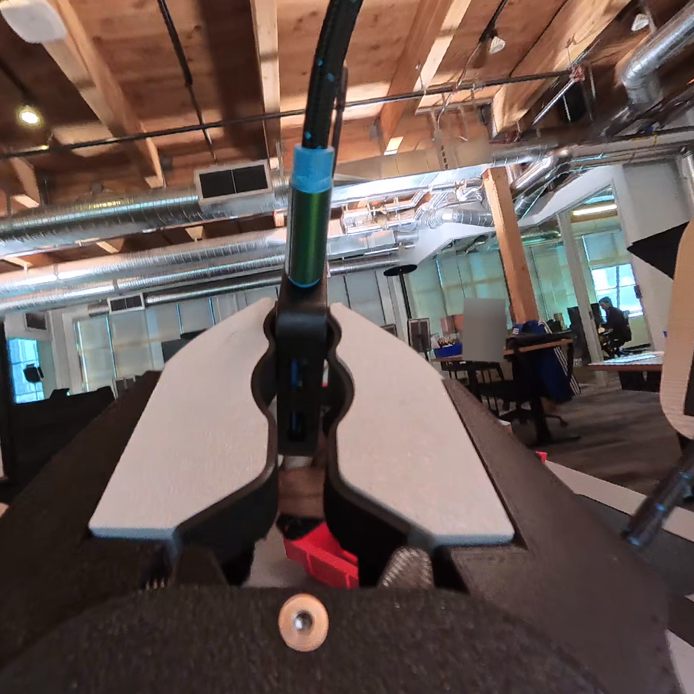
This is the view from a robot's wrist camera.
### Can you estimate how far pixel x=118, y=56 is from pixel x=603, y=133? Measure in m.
4.416 meters

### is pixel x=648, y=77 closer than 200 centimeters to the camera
no

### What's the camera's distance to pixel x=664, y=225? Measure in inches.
Depth: 189.7 inches.

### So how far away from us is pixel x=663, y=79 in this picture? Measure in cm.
Depth: 401.3 centimeters.

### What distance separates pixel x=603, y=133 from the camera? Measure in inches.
About 169.6 inches from the camera.

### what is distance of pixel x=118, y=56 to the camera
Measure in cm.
Maybe 278.6 centimeters.

